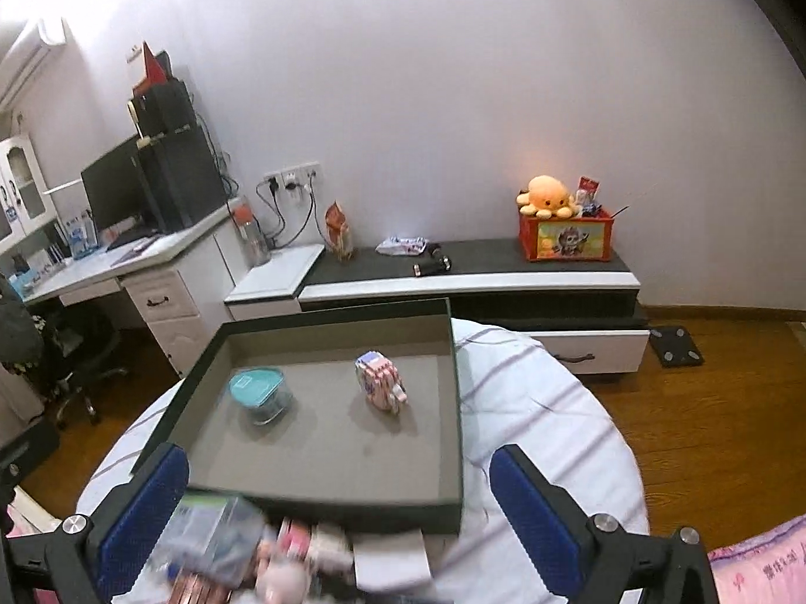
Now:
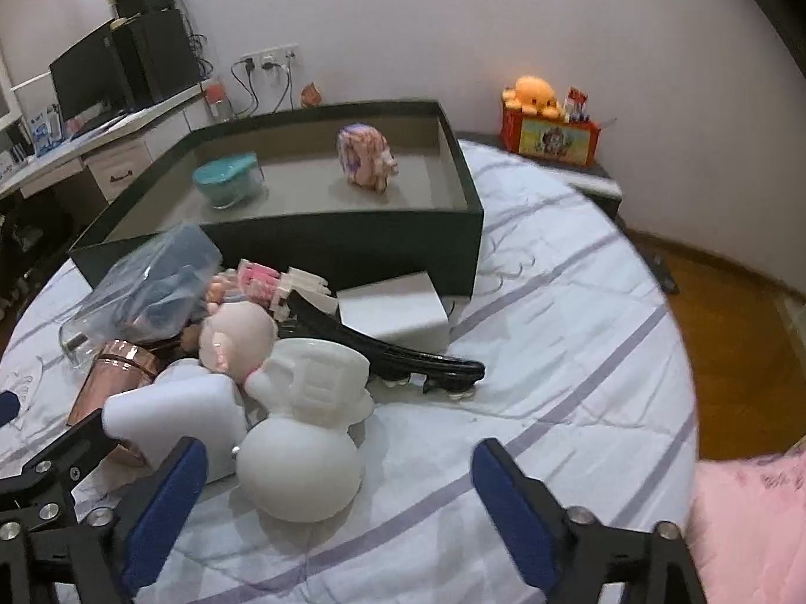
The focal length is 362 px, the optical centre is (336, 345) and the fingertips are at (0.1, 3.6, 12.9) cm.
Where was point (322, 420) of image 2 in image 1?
out of view
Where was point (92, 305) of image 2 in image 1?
[168, 544]
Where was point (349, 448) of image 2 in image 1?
out of view
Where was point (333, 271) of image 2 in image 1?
[351, 520]
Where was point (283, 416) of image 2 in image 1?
out of view
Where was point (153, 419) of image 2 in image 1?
out of view
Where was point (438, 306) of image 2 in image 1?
[425, 563]
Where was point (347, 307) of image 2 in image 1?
[360, 561]
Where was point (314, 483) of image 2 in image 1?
out of view
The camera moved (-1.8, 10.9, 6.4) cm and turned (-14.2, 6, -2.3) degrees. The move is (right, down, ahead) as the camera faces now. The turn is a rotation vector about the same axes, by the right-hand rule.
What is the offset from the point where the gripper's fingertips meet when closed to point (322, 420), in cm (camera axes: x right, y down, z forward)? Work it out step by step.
In image 1: out of view, so can't triangulate
Estimated depth ≈ 12.5 cm
Right of the camera = (x − centre x) × depth / focal length = (322 − 336) × 12.5 / 362 = -0.5 cm
Down from the camera = (y − centre y) × depth / focal length = (420 − 345) × 12.5 / 362 = 2.6 cm
Offset = (right, down, depth) − fingertips = (-0.5, 2.6, 12.5) − (0.1, 3.6, 12.9) = (-0.6, -1.0, -0.4) cm
Between the fingers? maybe
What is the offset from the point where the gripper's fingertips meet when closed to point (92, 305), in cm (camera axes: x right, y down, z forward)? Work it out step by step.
In image 1: (168, 544)
Lens distortion: too large to triangulate
Estimated depth ≈ 16.7 cm
Right of the camera ≈ -13.5 cm
Down from the camera ≈ -2.3 cm
Offset = (right, down, depth) − fingertips = (-13.5, -2.3, 16.7) − (0.1, 3.6, 12.9) = (-13.6, -5.9, 3.8) cm
Between the fingers? no
